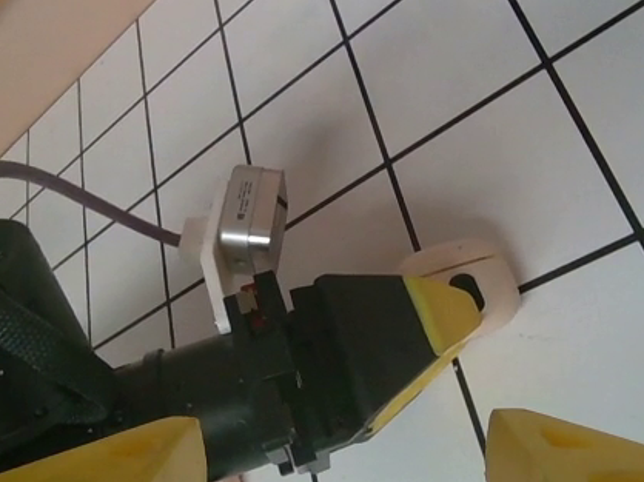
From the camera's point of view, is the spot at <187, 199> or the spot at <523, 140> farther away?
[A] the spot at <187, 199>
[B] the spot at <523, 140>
A
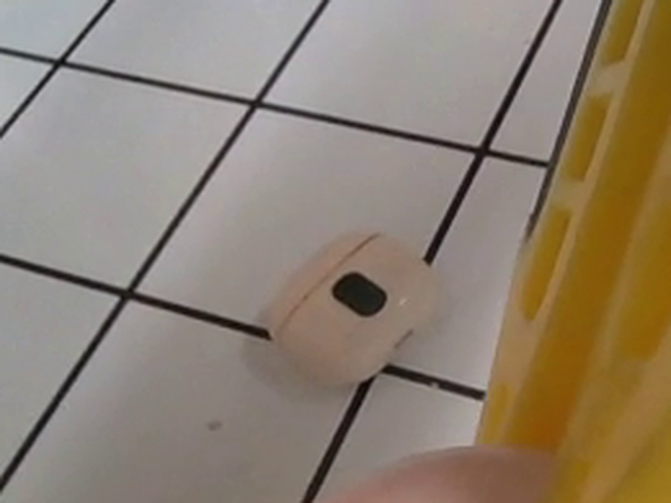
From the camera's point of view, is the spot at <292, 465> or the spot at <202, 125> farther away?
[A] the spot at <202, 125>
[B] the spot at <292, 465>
A
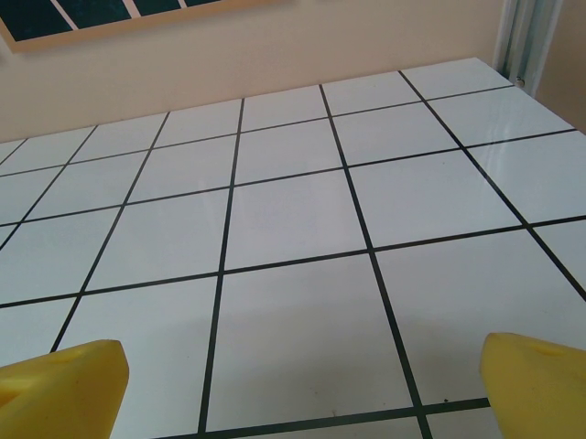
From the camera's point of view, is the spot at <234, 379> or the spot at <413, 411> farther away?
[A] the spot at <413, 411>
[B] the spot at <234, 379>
B
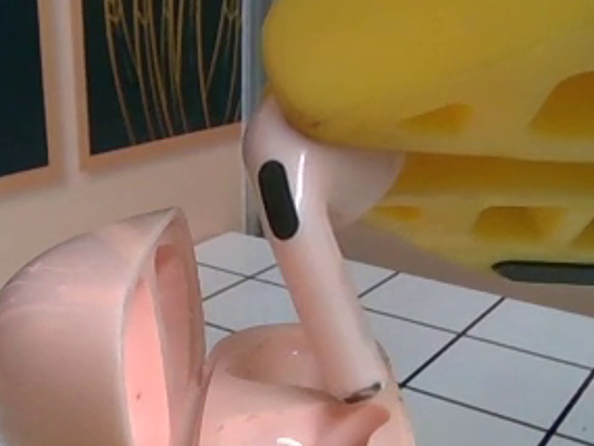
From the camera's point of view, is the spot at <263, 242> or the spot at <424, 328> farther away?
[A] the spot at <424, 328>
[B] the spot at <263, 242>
B
